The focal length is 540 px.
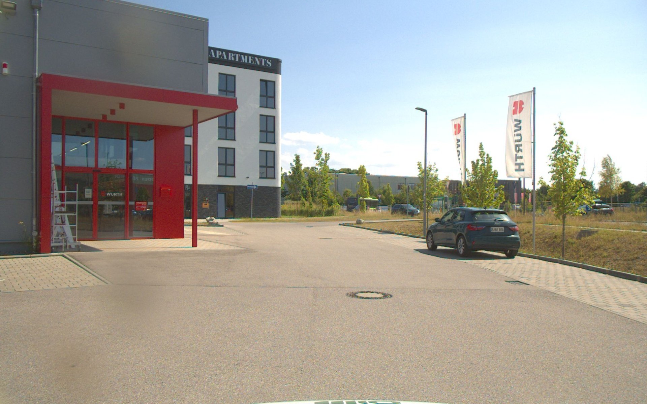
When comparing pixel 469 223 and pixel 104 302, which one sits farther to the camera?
pixel 469 223

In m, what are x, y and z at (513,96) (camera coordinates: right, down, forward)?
(9.05, -4.79, 26.64)

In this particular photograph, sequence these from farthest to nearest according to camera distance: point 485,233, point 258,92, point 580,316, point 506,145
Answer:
point 258,92
point 506,145
point 485,233
point 580,316

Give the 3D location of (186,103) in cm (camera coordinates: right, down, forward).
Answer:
(-411, -263, 1574)

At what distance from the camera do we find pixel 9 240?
13.8 meters

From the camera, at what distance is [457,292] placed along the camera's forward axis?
9414mm

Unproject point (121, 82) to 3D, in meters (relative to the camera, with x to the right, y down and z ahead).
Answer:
(-5.85, -3.11, 15.34)

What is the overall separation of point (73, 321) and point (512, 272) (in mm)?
8948

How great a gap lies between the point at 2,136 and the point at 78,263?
4.18 metres

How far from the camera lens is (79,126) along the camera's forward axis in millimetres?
20094

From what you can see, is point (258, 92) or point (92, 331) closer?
point (92, 331)

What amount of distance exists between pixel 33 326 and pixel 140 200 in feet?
44.7

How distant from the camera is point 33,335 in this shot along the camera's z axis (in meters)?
5.99

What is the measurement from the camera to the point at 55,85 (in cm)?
1362

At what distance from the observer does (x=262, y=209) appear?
50935 mm

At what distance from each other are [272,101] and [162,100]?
122ft

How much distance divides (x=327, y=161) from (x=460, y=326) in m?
49.1

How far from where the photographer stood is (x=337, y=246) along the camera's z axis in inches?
729

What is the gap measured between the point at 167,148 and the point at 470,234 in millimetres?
11311

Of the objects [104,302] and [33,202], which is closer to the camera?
[104,302]

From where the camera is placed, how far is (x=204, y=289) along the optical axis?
9245mm

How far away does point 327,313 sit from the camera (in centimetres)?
747

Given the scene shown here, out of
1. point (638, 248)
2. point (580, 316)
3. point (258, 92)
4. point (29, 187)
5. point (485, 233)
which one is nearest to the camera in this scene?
point (580, 316)
